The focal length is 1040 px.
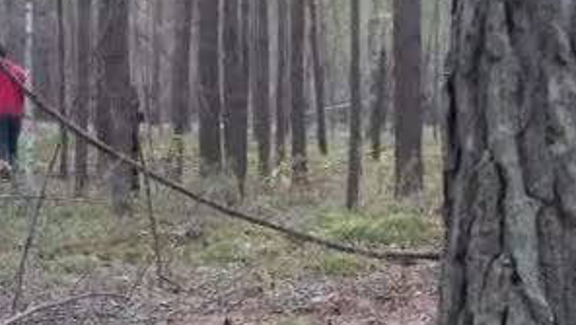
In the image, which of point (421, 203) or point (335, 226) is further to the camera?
point (421, 203)

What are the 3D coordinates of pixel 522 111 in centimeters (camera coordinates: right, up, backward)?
(59, 13, -256)

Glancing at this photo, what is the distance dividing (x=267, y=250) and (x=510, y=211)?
5.49 metres

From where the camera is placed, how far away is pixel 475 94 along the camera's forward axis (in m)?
2.65

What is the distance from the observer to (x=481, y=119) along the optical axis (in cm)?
263

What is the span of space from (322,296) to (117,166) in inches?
182

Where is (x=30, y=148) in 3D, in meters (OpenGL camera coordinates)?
(-3.38, 0.18, -13.89)

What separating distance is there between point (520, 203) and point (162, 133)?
16.9m

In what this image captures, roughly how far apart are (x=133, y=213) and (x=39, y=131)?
14951 millimetres

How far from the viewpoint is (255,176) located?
15.9 metres

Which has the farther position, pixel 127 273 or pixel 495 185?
pixel 127 273

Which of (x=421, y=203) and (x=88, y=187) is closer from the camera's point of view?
(x=421, y=203)

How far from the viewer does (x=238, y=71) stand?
13944 millimetres

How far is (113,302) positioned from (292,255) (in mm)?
2052

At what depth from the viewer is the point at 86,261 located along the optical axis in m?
7.82

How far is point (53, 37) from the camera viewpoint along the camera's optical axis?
32.7 metres

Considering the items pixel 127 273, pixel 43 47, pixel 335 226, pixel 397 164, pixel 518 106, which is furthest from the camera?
pixel 43 47

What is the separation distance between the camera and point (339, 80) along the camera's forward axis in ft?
163

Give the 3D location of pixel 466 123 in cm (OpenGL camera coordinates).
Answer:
(46, 10, -268)

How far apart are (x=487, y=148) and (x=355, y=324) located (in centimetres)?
251

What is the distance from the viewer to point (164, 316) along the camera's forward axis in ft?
17.6

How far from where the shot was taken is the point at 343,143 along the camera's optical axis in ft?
88.9

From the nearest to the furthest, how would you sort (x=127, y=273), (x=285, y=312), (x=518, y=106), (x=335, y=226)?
(x=518, y=106), (x=285, y=312), (x=127, y=273), (x=335, y=226)
